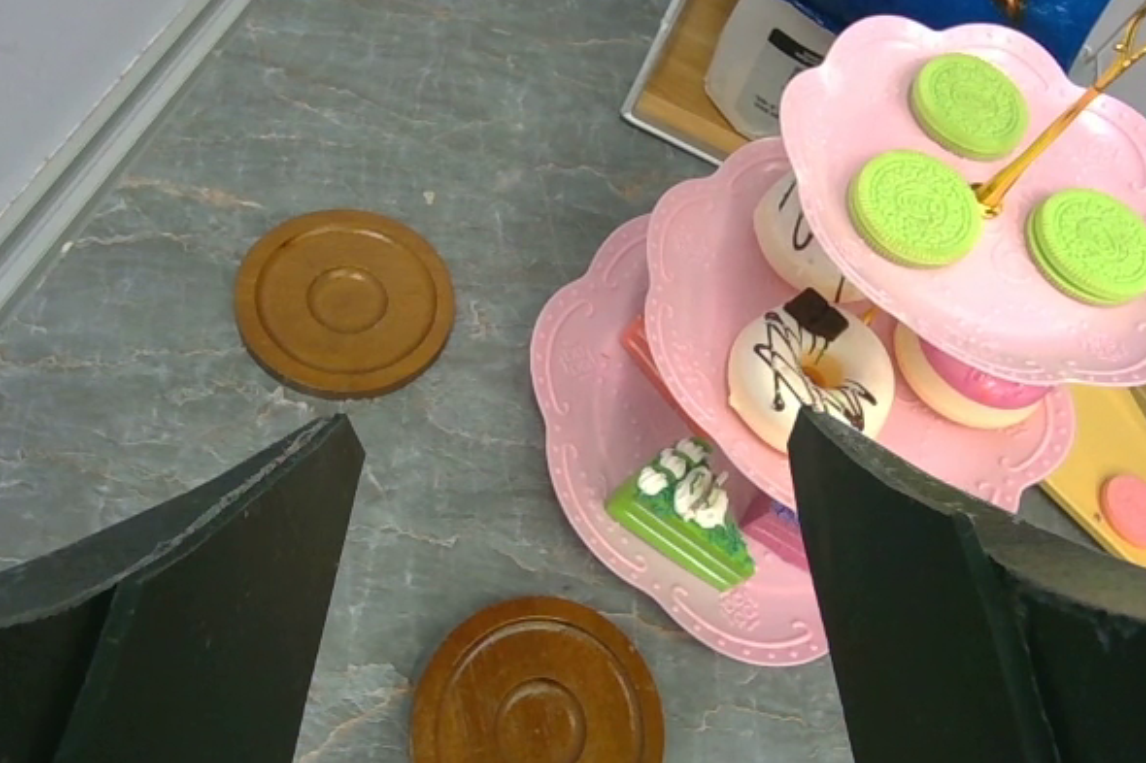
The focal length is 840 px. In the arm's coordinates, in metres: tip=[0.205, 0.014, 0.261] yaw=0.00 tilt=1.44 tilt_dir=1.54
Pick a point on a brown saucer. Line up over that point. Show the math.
Brown saucer: pixel (537, 697)
Where the gripper would land: (422, 676)
Gap right in the picture ≈ 0.050 m
Gap up in the picture ≈ -0.006 m
Picture right, in the arm's axes = (cos(yaw), sin(yaw)) = (cos(0.00), sin(0.00)) = (1.000, 0.000)
Picture up, in the arm's axes = (-sin(yaw), cos(yaw)) = (0.000, 1.000)
Move = gap right * picture right + gap up * picture up = 0.050 * (1.000, 0.000) + (-0.006) * (0.000, 1.000) = (0.050, -0.006) m
Goal = tip + move = (0.205, 0.014) + (0.050, -0.006) = (0.255, 0.008) m
Length of the move = sqrt(0.050^2 + (-0.006)^2) = 0.050 m
Lined up already (within 0.02 m)? 0.050 >= 0.02, so no
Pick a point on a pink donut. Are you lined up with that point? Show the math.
Pink donut: pixel (972, 397)
Where the gripper would land: (422, 676)
Gap right in the picture ≈ 0.205 m
Gap up in the picture ≈ 0.098 m
Picture right, in the arm's axes = (cos(yaw), sin(yaw)) = (cos(0.00), sin(0.00)) = (1.000, 0.000)
Picture up, in the arm's axes = (-sin(yaw), cos(yaw)) = (0.000, 1.000)
Move = gap right * picture right + gap up * picture up = 0.205 * (1.000, 0.000) + 0.098 * (0.000, 1.000) = (0.205, 0.098) m
Goal = tip + move = (0.205, 0.014) + (0.205, 0.098) = (0.410, 0.112) m
Length of the move = sqrt(0.205^2 + 0.098^2) = 0.227 m
Lined up (within 0.02 m)? 0.227 >= 0.02, so no
